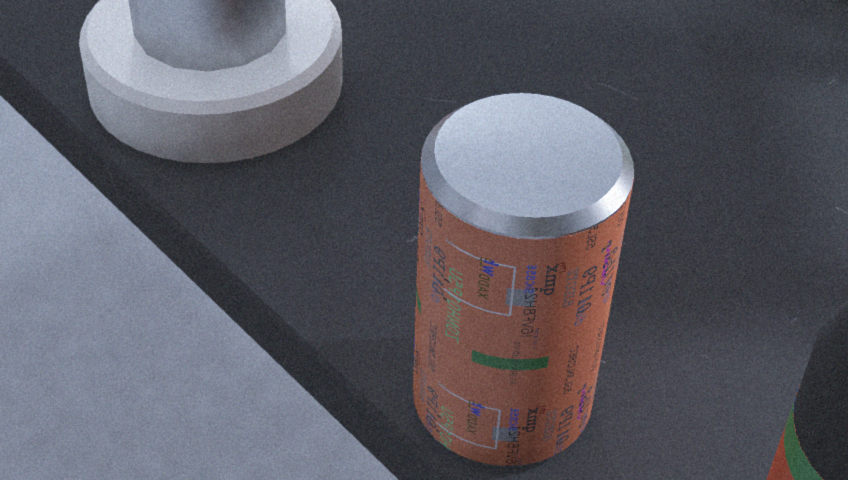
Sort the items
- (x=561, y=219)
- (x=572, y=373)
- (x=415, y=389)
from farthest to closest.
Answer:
(x=415, y=389)
(x=572, y=373)
(x=561, y=219)

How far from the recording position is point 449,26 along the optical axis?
0.667 m

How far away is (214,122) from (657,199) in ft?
0.630

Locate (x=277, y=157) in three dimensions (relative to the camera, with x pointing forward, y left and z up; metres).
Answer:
(0.595, 0.065, 0.036)

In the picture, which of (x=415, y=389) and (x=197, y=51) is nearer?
(x=415, y=389)

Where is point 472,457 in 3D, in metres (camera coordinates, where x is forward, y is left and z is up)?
(0.475, -0.017, -0.076)

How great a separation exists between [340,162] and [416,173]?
34 millimetres

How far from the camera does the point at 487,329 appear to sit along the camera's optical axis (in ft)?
1.398

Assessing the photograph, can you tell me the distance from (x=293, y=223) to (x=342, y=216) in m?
0.021

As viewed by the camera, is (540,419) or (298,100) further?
(298,100)

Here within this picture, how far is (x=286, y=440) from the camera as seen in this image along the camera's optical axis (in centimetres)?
131.1

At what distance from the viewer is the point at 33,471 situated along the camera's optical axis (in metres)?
1.277

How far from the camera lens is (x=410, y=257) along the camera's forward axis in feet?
1.814

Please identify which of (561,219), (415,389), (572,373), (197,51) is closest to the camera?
(561,219)

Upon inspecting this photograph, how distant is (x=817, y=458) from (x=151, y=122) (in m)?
0.334

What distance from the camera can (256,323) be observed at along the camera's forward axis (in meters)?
0.545

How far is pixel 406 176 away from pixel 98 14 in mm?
158

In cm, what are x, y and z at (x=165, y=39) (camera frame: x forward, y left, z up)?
(57.3, 11.0, 8.5)

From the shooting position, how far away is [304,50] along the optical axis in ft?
1.944

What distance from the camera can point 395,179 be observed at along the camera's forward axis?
0.586m

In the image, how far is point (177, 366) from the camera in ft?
4.504

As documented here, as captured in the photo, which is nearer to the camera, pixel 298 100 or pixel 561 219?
pixel 561 219

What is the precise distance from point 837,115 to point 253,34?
27.1 centimetres
